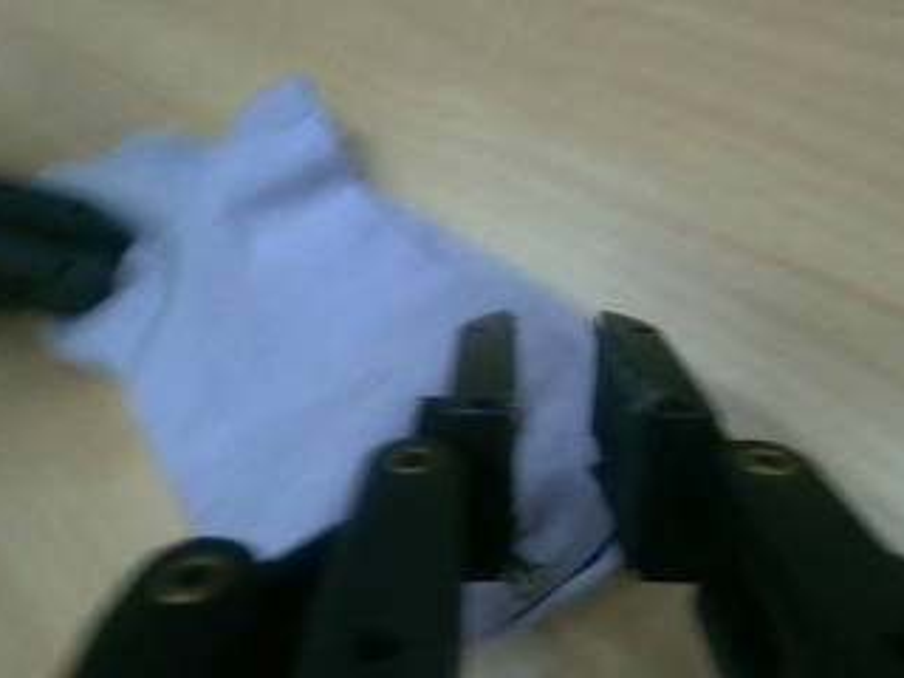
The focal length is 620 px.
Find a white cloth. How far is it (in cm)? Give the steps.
Location: (272, 331)
Opposite edges: (192, 528), (445, 232)
Size in the image = √((445 − 192)² + (528 − 232)²) = 389 px
True size ≈ 9.5 cm
Depth = focal length × true size / size in the image = 620 × 9.5 / 389 = 15.1 cm
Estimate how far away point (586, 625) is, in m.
0.12
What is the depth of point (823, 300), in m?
0.14
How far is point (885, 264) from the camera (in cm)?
14.4
